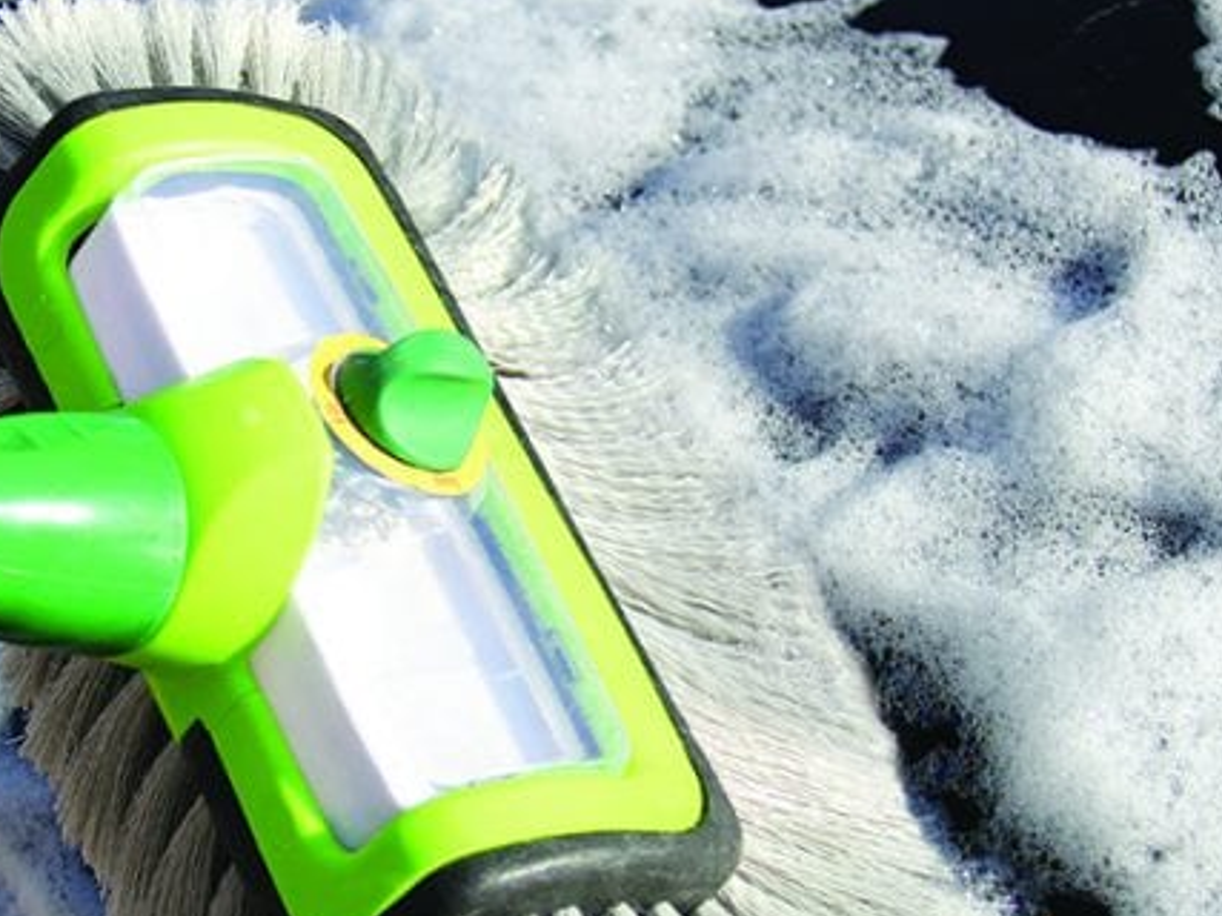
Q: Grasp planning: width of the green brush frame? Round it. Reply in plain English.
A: To grasp the green brush frame, the gripper must open about 8 cm.
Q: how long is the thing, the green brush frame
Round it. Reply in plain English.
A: Lengthwise, the green brush frame comes in at around 17 cm.
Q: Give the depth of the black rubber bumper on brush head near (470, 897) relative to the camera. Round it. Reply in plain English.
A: Seen from the camera, the black rubber bumper on brush head near (470, 897) lies at a depth of 82 cm.
